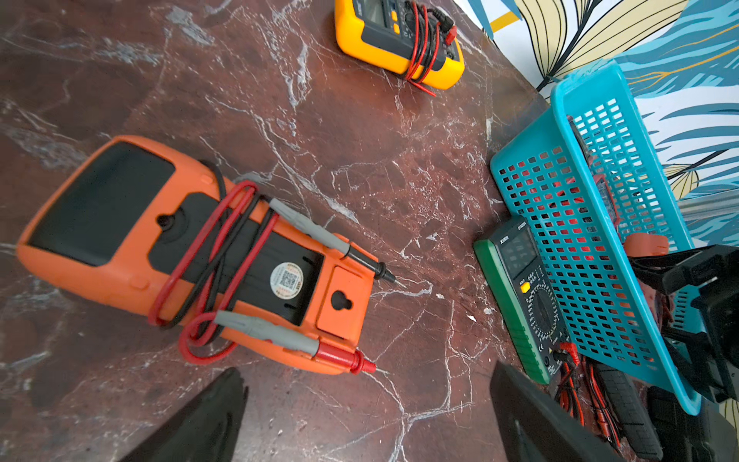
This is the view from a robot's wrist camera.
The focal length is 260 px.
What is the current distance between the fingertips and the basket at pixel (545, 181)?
29.0 cm

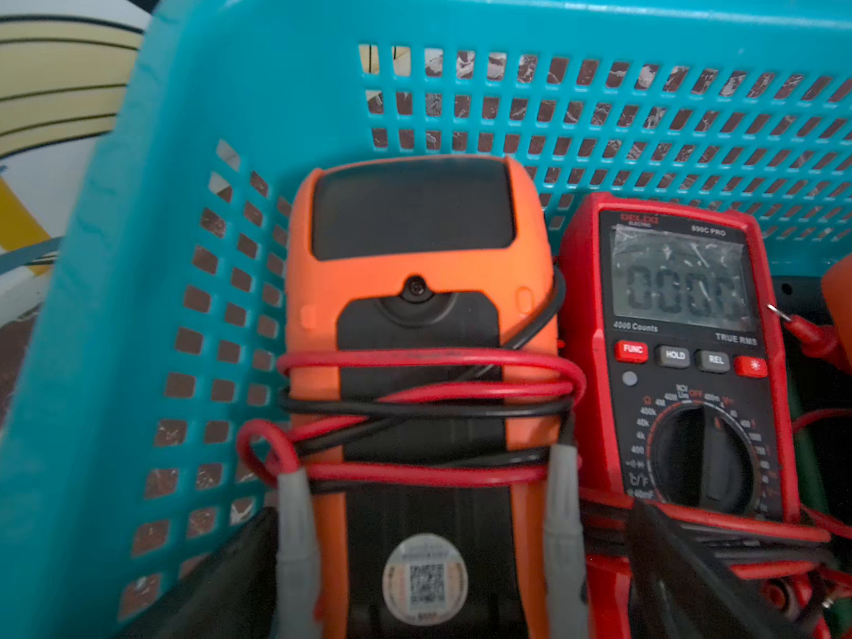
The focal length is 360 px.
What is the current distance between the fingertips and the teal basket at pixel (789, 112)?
18.2 cm

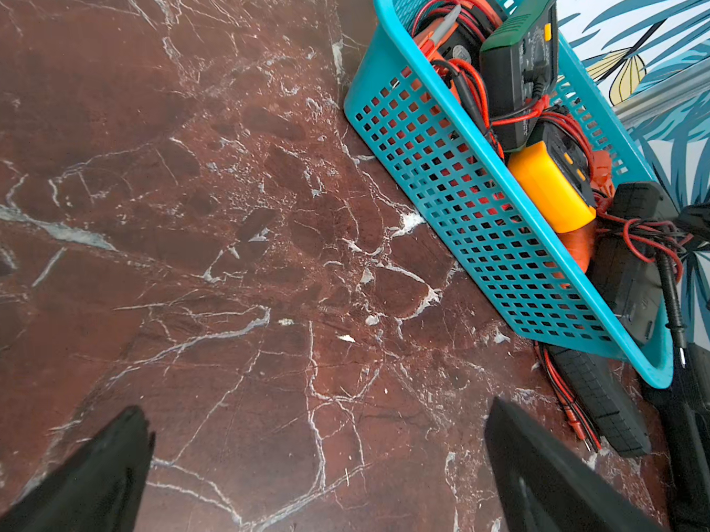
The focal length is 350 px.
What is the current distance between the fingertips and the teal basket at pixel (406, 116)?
22.2 cm

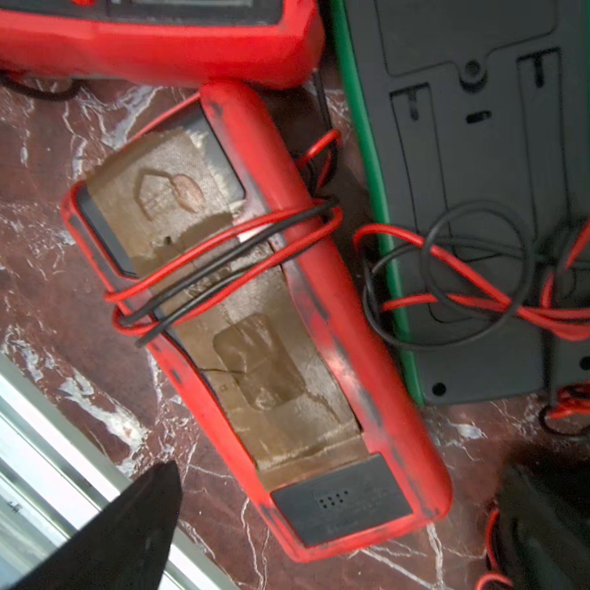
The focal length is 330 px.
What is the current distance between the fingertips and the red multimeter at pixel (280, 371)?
4.5 cm

